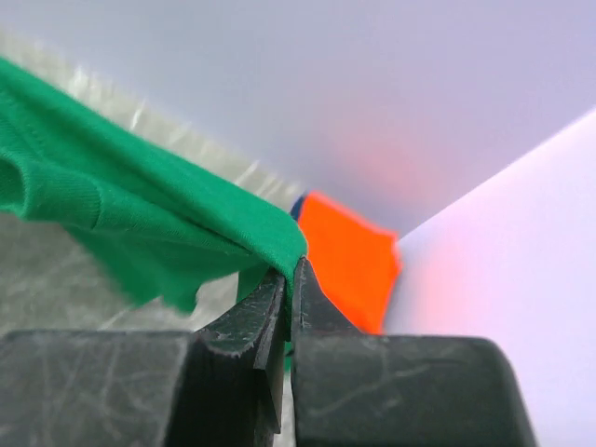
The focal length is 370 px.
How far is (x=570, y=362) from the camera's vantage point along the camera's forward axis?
0.38 m

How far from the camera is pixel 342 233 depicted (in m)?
0.67

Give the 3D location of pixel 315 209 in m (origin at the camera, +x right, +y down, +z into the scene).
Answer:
(0.018, -0.023, 0.664)

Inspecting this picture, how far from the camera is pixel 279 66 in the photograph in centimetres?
57.6

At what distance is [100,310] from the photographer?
498mm

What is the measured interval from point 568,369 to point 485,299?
0.491 feet

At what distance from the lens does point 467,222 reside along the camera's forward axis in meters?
0.64

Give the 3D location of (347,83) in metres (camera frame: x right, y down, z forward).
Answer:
(0.066, -0.216, 0.570)

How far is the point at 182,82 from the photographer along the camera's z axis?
64.9cm

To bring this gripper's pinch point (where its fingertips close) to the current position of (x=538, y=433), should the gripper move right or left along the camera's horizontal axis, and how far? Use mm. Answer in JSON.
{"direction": "right", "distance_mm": 248}

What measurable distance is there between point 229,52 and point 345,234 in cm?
36.1

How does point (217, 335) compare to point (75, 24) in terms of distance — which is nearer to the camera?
point (217, 335)

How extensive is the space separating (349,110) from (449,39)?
0.18 m

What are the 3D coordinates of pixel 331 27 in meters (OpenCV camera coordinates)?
(0.036, -0.271, 0.509)

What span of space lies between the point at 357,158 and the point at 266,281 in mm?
597

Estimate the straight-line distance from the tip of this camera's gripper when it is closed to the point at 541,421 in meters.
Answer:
0.39

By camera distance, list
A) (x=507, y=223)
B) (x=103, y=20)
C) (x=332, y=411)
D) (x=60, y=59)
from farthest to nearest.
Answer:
1. (x=60, y=59)
2. (x=103, y=20)
3. (x=507, y=223)
4. (x=332, y=411)

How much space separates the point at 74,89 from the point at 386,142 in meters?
0.55

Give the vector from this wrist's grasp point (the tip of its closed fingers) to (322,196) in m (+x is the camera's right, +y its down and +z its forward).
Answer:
(0.042, -0.074, 0.641)

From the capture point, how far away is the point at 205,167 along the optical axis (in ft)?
2.23

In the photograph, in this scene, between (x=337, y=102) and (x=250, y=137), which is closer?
(x=337, y=102)

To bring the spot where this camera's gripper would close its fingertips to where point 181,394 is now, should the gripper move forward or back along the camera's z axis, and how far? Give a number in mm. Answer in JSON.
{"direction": "back", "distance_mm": 116}

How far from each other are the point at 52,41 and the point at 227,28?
348 mm

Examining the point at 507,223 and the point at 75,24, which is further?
the point at 75,24

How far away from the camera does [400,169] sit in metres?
0.68

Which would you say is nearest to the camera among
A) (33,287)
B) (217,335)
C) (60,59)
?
(217,335)

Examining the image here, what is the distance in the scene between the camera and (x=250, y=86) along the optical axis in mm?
619
